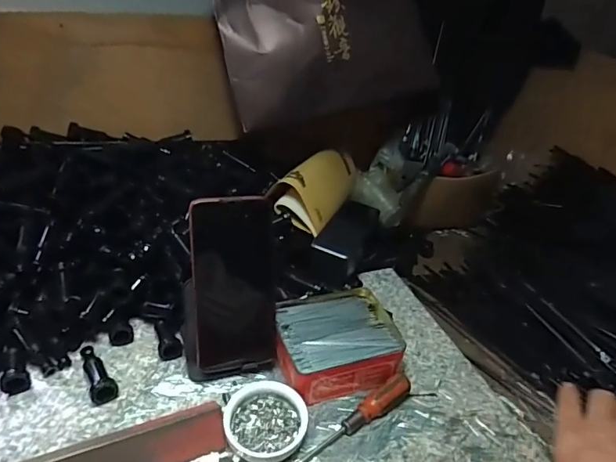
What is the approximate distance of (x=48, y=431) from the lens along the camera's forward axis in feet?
1.334

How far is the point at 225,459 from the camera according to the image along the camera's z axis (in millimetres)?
383

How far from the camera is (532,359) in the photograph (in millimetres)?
534

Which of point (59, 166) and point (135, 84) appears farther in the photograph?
point (135, 84)

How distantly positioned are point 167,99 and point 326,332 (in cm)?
41.3

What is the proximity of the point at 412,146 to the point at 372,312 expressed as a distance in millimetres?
316

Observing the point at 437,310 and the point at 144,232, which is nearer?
the point at 144,232

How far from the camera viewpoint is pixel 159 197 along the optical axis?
1.918 ft

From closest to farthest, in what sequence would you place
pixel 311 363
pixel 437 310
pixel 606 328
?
pixel 311 363 < pixel 606 328 < pixel 437 310

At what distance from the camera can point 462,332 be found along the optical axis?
590mm

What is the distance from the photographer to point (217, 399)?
0.445 m

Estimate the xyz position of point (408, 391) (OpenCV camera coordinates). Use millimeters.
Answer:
(100, 159, 452)

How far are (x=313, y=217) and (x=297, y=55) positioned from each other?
208mm

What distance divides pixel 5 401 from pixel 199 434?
190mm

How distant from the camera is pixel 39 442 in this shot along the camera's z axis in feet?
1.302

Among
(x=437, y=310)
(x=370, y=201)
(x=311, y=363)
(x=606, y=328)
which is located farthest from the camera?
(x=370, y=201)

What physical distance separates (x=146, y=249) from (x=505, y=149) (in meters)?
0.629

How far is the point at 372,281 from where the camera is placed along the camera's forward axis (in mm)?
619

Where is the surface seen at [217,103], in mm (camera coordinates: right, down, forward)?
(-137, -193, 696)

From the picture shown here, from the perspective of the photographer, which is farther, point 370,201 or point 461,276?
point 370,201

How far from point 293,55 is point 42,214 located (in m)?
0.355

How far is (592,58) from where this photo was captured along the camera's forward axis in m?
0.670

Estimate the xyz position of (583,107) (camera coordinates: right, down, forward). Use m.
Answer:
(0.419, -0.187, 0.690)
